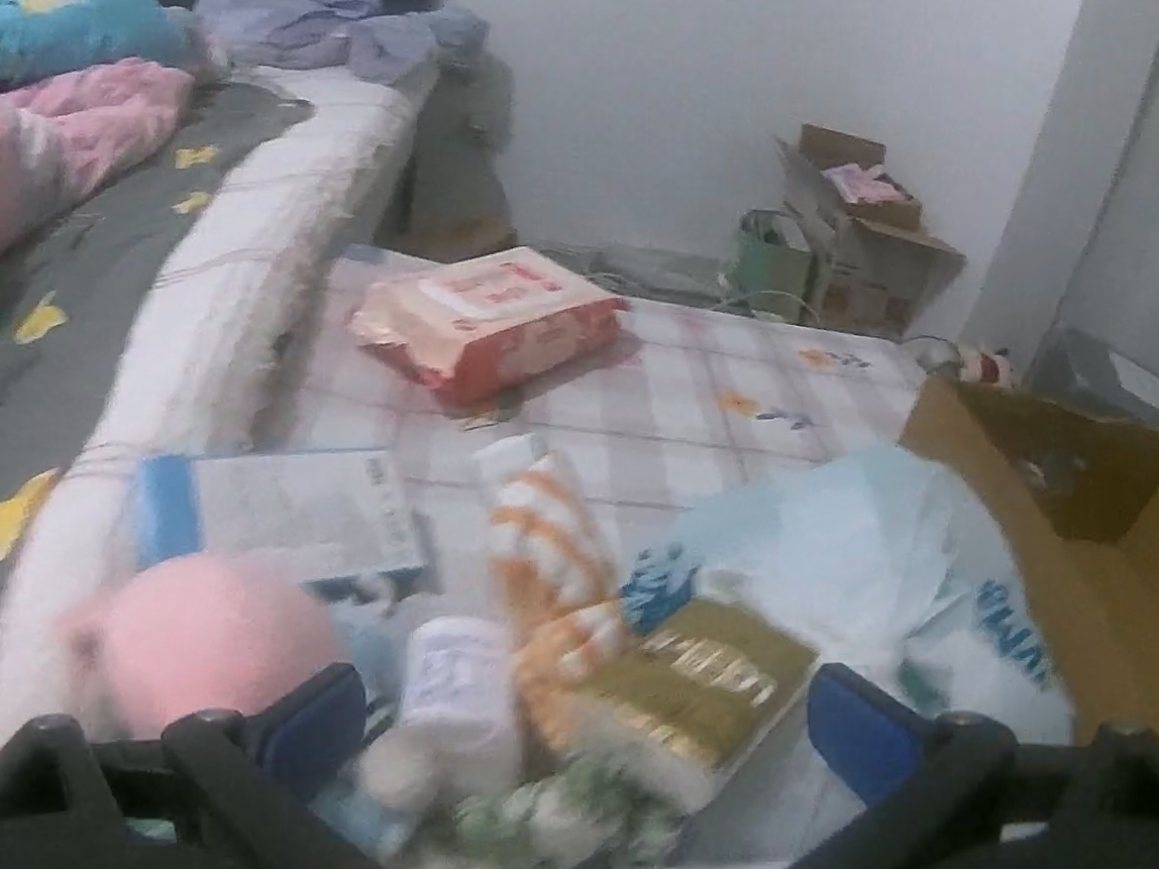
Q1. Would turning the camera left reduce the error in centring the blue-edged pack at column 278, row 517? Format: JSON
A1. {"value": "yes"}

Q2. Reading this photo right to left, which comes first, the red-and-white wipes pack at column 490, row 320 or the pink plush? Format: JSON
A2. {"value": "the red-and-white wipes pack"}

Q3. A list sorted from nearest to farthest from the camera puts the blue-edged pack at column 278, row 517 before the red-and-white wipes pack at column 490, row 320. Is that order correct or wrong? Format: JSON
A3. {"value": "correct"}

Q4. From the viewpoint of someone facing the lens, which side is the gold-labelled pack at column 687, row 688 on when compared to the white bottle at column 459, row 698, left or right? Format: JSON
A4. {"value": "left"}

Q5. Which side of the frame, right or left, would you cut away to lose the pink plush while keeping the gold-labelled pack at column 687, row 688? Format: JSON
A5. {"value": "left"}

